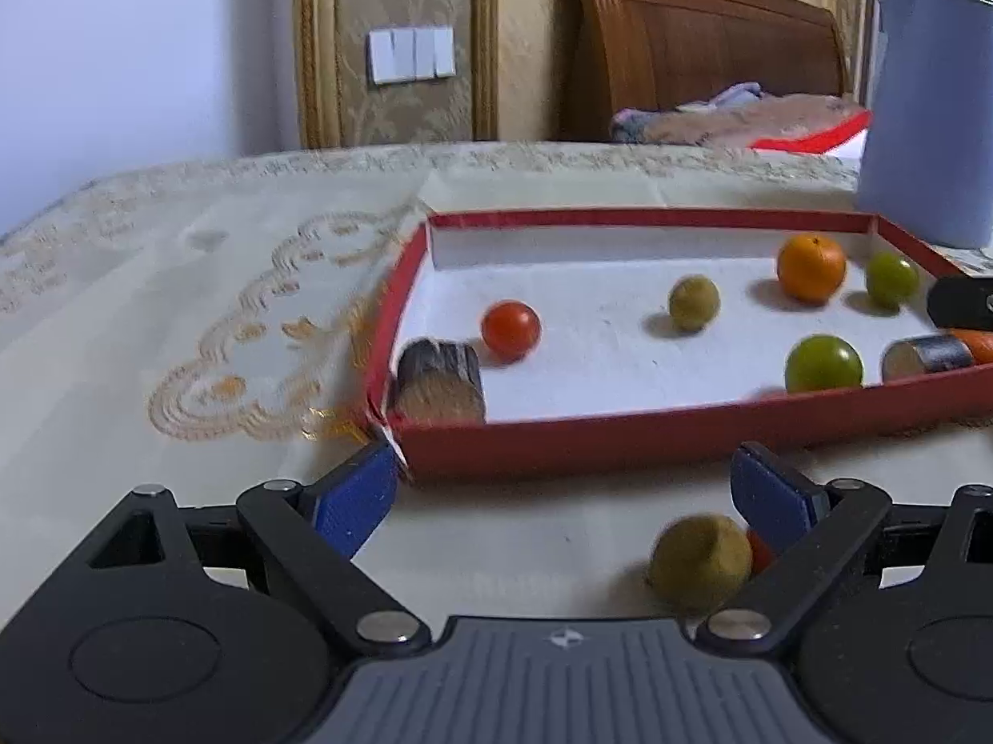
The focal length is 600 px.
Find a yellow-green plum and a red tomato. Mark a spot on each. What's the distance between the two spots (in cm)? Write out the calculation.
Yellow-green plum: pixel (693, 303), depth ~ 29.4 cm
Red tomato: pixel (511, 329), depth ~ 26.8 cm
Difference across the image ~ 8.8 cm
Depth difference = 29.4 - 26.8 = 2.6 cm
Straight-line distance = sqrt(difference across the image**2 + depth difference**2) = sqrt(8.8**2 + 2.6**2) = 9.2 cm
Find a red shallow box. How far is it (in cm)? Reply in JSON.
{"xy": [651, 445], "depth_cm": 20.1}
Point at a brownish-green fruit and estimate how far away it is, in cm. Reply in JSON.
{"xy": [701, 561], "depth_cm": 15.3}
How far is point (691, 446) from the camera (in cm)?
20.5
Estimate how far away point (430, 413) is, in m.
0.203
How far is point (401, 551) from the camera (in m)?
0.173
